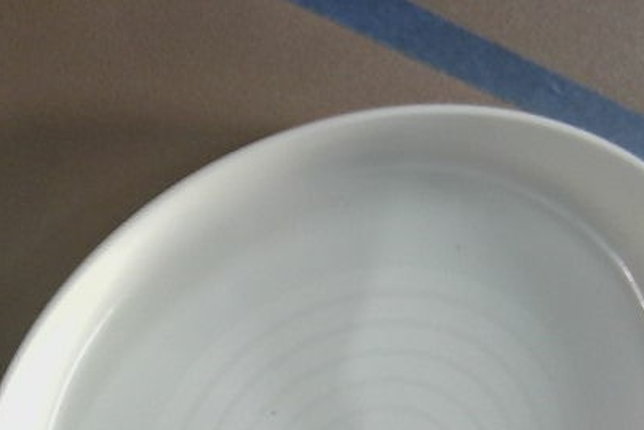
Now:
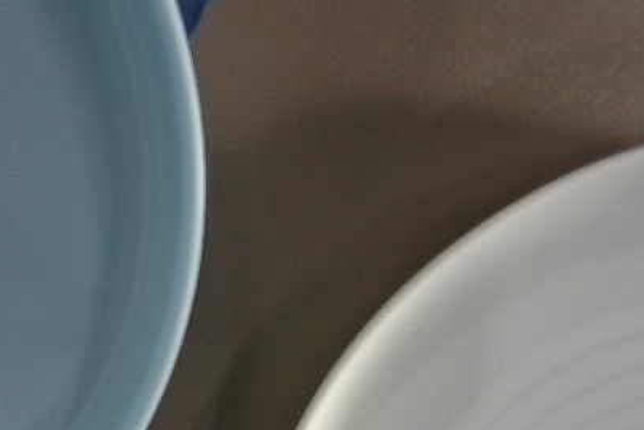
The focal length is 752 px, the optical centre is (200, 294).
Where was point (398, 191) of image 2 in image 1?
[72, 198]
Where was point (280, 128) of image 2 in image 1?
out of view
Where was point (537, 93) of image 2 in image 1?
[189, 95]
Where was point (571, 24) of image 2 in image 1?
[209, 28]
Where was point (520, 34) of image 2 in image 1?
[162, 41]
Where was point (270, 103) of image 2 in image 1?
out of view
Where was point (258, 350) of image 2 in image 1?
out of view
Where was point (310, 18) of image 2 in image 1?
out of view
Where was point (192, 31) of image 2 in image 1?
out of view
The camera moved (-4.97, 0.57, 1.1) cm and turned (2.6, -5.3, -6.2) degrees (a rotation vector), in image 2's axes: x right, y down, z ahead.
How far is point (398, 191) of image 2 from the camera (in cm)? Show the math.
Same point in image 1: (72, 198)
Lens distortion: small
With the camera's turn undone = (72, 198) rotated by (-2.6, 5.3, 6.2) degrees = (152, 224)
Disparity in x = 152 - 398 = -246 px
Pixels from centre = 152 - 200 = -48 px
Depth = (focal length · move right - pixels from centre · move ahead) / disparity = (752 · (-4.97) - (-48) · 1.1) / (-246) = (-3737.44 - (-52.8)) / (-246) = -3684.64 / (-246) = 15.0 cm
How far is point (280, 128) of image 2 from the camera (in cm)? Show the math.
Same point in image 1: out of view, so can't triangulate
Estimated depth ≈ 14.6 cm
